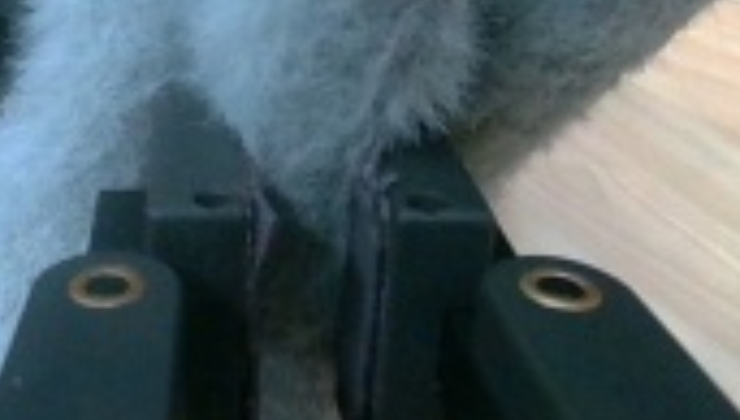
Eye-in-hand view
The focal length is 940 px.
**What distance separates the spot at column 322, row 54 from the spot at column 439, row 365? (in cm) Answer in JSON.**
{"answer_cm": 3.0}

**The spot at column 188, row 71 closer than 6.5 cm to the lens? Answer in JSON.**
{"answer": false}

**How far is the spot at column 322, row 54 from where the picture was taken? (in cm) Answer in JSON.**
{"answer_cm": 8.8}

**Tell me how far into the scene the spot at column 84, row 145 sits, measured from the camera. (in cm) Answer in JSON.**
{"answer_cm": 9.6}

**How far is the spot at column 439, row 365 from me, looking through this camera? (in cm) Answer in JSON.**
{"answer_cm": 8.3}

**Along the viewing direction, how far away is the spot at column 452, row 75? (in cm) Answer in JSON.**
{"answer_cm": 9.3}

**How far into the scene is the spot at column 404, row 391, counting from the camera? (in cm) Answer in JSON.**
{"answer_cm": 8.3}

